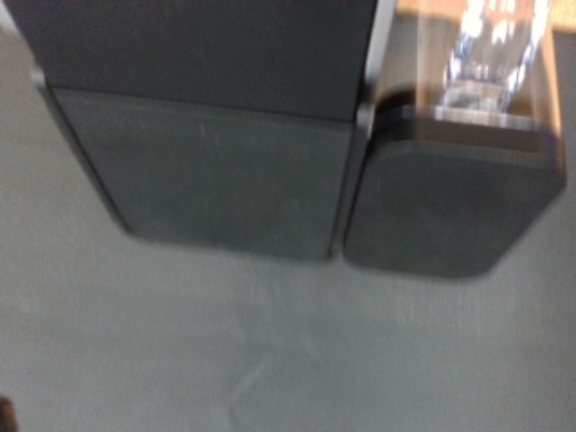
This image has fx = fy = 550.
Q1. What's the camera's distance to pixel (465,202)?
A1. Depth: 22.9 centimeters.

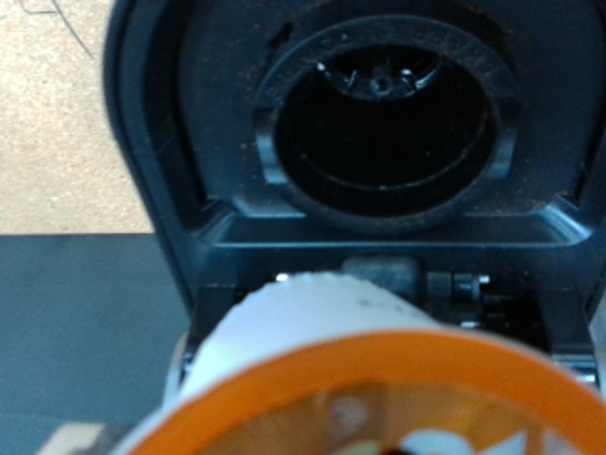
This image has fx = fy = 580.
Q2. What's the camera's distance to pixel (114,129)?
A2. Depth: 12.7 centimeters.

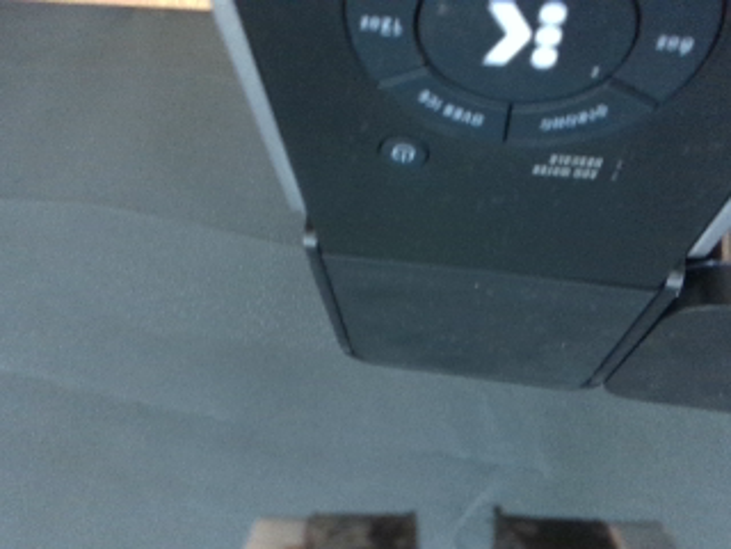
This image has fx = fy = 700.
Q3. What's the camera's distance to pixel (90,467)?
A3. Depth: 42.4 centimeters.

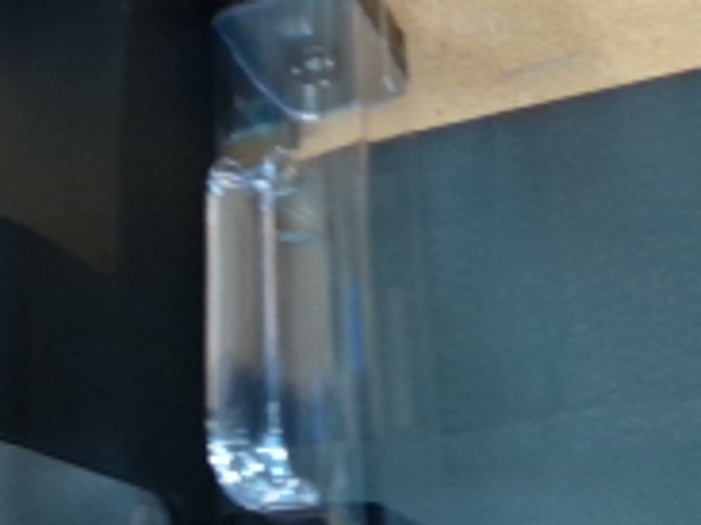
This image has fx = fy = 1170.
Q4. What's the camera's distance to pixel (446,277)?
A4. Depth: 72.0 centimeters.

